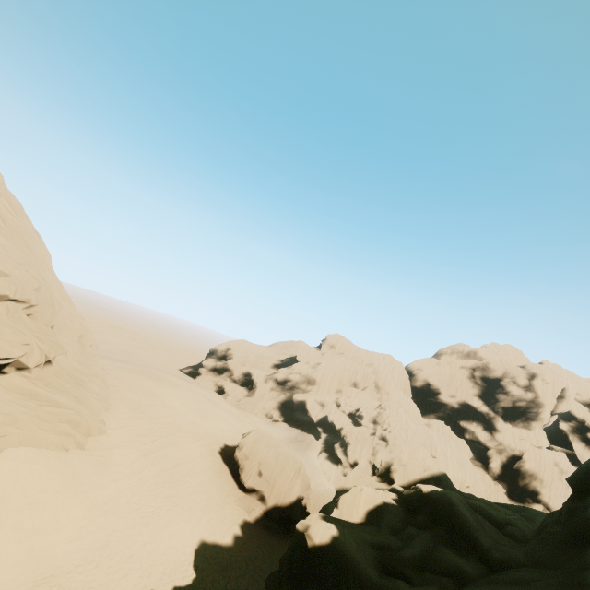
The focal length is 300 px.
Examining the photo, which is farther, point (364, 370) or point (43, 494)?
point (364, 370)

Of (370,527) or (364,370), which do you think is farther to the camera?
(364,370)

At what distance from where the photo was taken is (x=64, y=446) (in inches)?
777

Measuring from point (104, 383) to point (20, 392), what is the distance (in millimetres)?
14492

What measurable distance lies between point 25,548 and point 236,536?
14.5 m

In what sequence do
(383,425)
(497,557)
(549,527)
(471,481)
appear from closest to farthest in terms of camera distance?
(497,557)
(549,527)
(383,425)
(471,481)

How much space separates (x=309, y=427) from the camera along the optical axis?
6250 cm

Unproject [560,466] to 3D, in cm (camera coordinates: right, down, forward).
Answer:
(6655, 4302, 7381)

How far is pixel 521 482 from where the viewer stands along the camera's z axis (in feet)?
236

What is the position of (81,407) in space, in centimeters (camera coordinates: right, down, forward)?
(-1681, 889, 2323)

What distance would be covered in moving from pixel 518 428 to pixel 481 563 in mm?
91578

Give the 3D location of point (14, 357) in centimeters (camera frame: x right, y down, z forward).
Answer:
(-1643, 364, 1727)

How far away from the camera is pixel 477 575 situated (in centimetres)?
853

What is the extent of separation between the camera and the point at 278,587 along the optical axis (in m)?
9.68

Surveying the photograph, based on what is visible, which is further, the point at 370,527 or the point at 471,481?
the point at 471,481

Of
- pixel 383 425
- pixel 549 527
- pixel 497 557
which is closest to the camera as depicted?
pixel 497 557

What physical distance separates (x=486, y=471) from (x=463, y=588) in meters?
86.8

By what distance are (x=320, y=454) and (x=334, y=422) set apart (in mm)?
7704

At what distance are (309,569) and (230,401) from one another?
66.2 metres

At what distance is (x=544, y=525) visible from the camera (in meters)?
10.3

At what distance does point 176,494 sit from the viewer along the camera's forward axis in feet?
78.9

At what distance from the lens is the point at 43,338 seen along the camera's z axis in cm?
2044

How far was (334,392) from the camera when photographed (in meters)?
73.4
